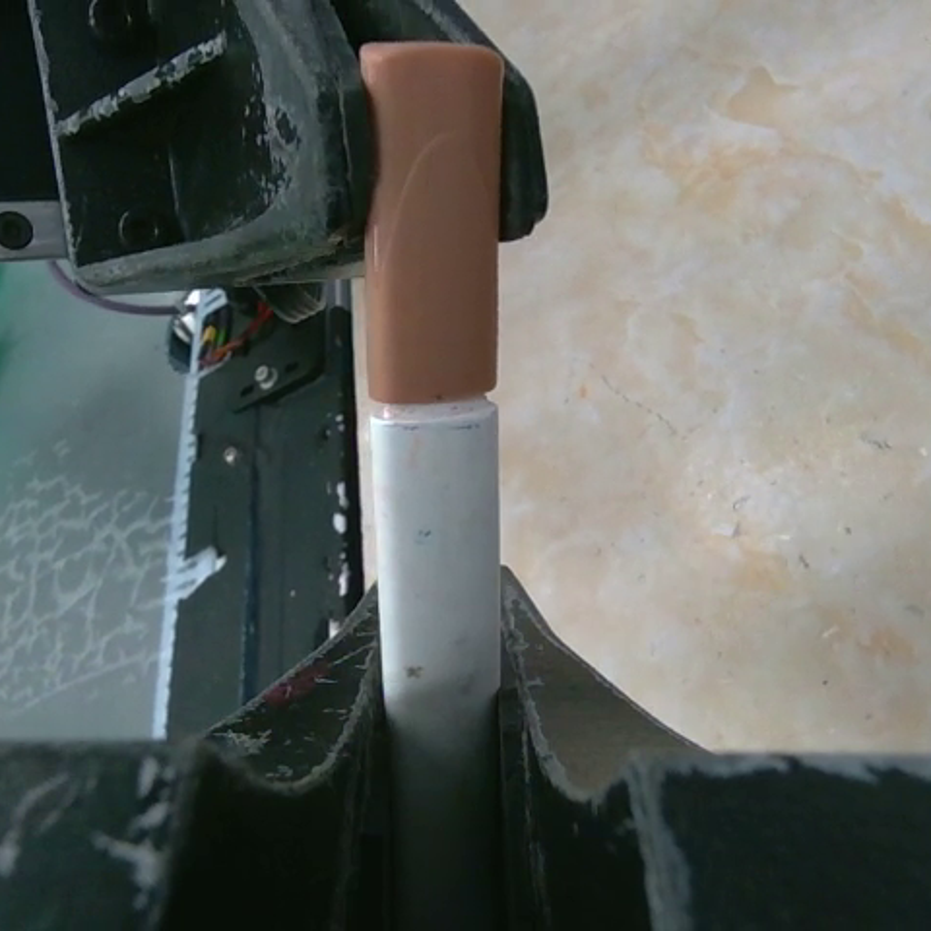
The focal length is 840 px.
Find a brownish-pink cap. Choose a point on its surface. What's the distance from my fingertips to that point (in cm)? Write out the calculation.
Where the fingertips would meet: pixel (453, 587), depth ≈ 14.9 cm
Brownish-pink cap: pixel (431, 82), depth ≈ 7.0 cm
Ahead = object depth − fingertip depth = 7.0 − 14.9 = -7.9 cm
Right of the fingertips ≈ 0.0 cm
Down from the fingertips ≈ -5.3 cm
Straight-line distance = √(ahead² + right² + down²) = √((-7.9)² + 0.0² + (-5.3)²) = 9.5 cm
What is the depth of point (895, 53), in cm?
35.7
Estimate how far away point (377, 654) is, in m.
0.100
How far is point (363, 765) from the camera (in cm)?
6.6
